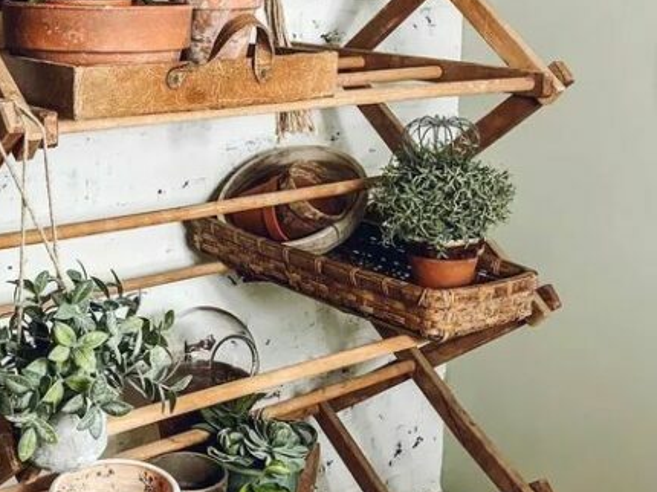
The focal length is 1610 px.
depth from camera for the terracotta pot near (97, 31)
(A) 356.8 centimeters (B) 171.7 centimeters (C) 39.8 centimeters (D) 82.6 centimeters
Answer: B
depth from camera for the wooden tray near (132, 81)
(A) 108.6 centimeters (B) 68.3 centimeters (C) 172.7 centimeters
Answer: C
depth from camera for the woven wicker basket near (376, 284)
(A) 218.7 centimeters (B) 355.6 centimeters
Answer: A
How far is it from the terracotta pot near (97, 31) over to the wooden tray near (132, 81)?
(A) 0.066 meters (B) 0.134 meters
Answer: A
